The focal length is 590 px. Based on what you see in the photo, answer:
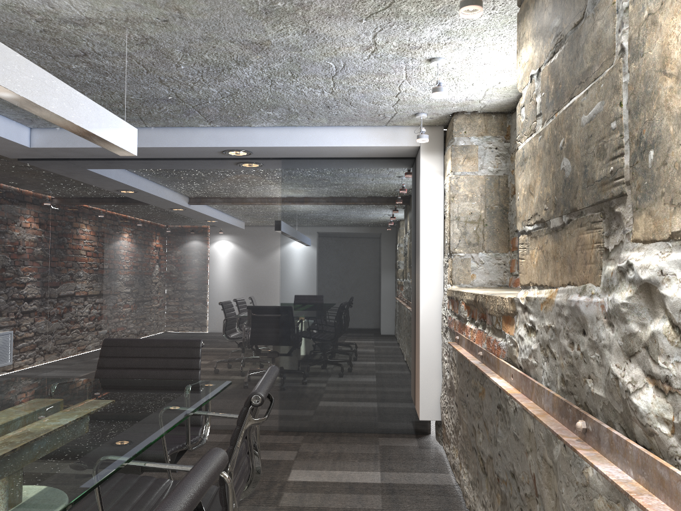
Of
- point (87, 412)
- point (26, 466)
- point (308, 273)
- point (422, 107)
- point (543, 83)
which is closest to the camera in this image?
point (26, 466)

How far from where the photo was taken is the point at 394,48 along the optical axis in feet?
8.62

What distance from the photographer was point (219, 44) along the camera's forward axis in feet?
8.49

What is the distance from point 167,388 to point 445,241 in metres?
2.10

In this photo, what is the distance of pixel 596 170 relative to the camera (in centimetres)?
126

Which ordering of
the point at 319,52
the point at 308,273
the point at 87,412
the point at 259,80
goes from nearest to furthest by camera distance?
the point at 87,412 < the point at 319,52 < the point at 259,80 < the point at 308,273

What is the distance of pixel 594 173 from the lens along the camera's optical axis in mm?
1268

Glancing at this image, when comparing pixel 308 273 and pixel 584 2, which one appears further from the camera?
pixel 308 273

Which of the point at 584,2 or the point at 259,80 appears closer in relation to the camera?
the point at 584,2

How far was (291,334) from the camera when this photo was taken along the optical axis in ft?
14.2

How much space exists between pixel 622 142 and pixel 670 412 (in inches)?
19.9

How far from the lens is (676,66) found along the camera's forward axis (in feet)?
3.08

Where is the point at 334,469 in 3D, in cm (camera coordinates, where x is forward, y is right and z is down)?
(347, -3, 126)

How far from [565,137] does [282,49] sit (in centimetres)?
158

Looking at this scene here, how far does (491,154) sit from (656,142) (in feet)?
8.69

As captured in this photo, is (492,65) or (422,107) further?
(422,107)

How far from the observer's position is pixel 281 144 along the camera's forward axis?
4.00 m

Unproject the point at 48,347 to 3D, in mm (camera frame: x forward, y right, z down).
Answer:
(4449, -2200, 695)

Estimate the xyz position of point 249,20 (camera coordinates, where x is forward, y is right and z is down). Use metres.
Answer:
(2.35, -0.36, -0.93)

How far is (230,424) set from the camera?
171 inches

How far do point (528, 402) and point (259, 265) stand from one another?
2989 millimetres

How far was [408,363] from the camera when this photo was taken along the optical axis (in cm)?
428

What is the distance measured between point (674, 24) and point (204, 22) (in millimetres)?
1872
